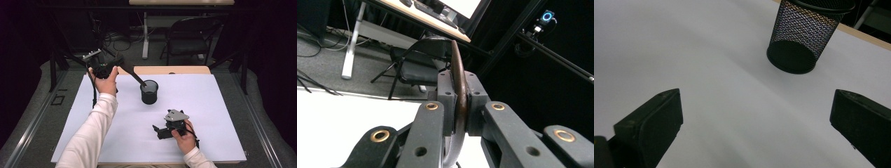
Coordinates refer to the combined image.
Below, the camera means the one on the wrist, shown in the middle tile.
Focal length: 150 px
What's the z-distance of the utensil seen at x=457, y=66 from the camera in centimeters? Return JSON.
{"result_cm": 10.0}
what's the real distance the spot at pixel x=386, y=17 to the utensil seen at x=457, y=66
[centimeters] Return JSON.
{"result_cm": 170.0}
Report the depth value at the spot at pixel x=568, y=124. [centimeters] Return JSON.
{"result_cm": 96.8}
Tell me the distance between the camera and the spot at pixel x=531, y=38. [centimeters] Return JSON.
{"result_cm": 119.2}
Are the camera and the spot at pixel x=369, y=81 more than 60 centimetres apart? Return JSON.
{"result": true}
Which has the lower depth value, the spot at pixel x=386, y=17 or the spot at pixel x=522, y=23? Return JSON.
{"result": "spot at pixel x=522, y=23"}
